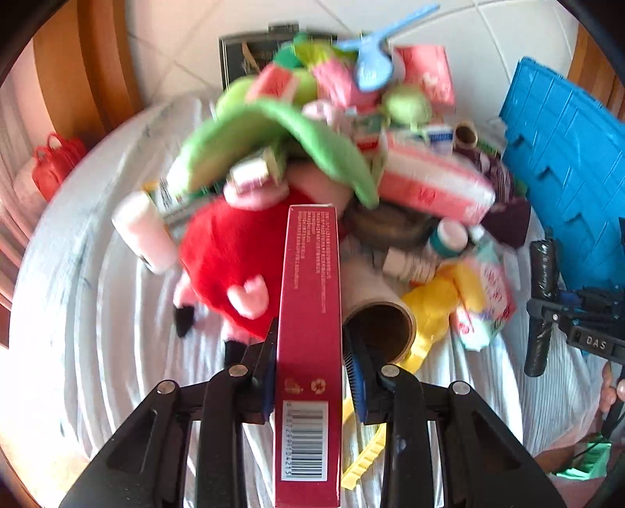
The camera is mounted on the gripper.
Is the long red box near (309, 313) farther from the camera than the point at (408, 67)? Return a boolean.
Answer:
False
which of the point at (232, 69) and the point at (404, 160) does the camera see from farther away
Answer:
The point at (232, 69)
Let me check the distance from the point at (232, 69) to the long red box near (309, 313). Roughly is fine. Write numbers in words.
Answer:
Sixty-four centimetres
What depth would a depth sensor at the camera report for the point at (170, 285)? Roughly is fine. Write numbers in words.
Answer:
Twenty-two centimetres
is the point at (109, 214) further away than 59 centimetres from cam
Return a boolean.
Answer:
False
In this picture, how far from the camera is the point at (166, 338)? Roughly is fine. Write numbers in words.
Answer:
Nineteen centimetres
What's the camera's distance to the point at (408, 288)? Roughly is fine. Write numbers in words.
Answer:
Twenty-three centimetres
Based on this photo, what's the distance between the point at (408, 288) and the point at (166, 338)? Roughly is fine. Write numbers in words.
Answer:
Twenty-four centimetres
